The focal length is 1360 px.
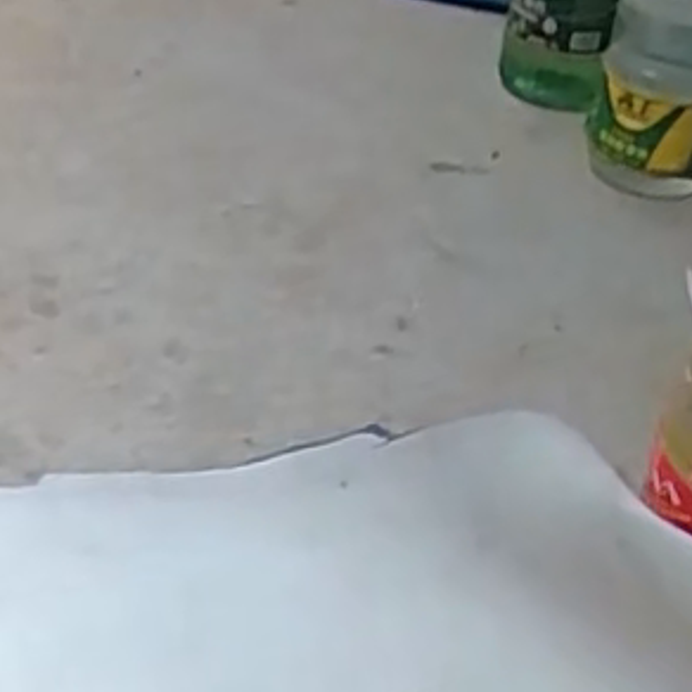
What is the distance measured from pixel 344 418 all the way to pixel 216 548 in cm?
25.8

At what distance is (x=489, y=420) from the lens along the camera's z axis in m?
1.08

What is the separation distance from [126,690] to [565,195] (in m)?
0.89

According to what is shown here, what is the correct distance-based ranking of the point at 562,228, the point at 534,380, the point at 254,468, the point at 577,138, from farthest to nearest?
1. the point at 577,138
2. the point at 562,228
3. the point at 534,380
4. the point at 254,468

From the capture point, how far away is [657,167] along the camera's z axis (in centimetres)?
165.6

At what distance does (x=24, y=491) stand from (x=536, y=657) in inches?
17.53

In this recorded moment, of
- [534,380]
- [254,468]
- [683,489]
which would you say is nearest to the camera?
[683,489]

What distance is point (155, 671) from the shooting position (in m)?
1.02

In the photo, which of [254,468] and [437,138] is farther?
[437,138]

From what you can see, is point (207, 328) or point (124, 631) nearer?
point (124, 631)

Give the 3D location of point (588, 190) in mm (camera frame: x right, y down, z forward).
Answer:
(301, -192, 1672)

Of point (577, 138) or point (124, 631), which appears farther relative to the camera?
point (577, 138)

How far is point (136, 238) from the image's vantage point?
4.733 feet

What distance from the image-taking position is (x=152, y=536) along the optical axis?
3.592ft

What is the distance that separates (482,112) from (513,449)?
814mm

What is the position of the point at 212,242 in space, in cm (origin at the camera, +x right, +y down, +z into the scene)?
(-14.3, -11.0, 146.1)

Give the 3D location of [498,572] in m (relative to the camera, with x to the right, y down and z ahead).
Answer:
(0.118, 0.174, 1.039)

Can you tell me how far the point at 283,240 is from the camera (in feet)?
4.85

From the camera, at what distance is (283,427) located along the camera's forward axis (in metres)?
1.29

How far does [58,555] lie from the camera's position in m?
1.07

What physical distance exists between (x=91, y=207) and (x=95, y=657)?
62.1 centimetres

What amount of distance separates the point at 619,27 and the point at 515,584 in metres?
0.87

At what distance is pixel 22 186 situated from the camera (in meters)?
1.52
